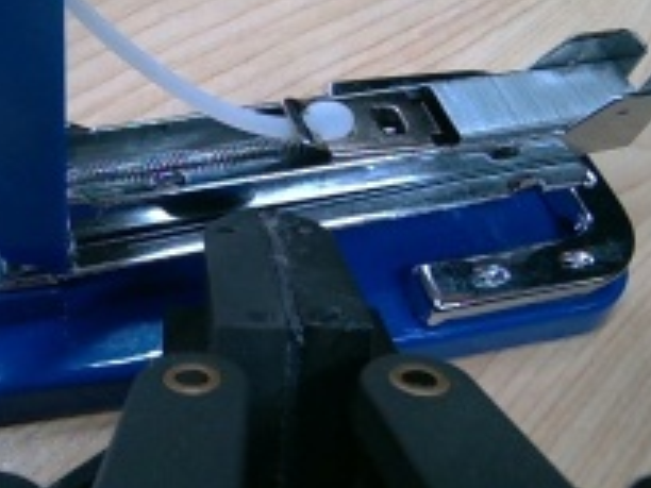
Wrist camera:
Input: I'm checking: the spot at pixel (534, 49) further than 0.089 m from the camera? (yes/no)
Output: yes
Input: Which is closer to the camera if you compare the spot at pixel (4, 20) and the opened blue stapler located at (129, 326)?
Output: The spot at pixel (4, 20), it seems.
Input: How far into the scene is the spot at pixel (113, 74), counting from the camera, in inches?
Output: The camera is 6.0 in from the spot at pixel (113, 74).
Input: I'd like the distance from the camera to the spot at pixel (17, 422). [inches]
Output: That's 4.0 in.
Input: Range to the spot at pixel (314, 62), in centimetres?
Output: I'd estimate 17.1 cm.
